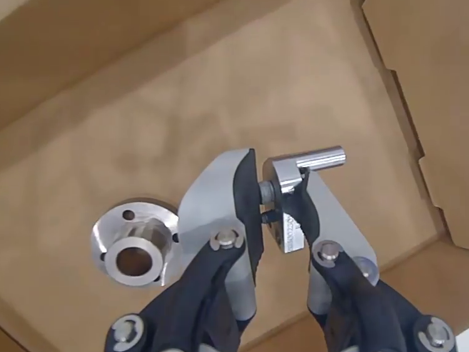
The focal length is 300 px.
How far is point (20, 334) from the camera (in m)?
0.185
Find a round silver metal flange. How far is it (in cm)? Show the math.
Position in the image: (134, 245)
Edge pixels: (131, 286), (135, 200)
Size in pixels = sqrt((135 - 131)^2 + (286 - 200)^2) = 86 px
True size ≈ 5.0 cm
Depth = focal length * true size / size in pixels = 300 * 5.0 / 86 = 17.4 cm
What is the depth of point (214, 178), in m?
0.116
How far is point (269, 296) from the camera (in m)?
0.203
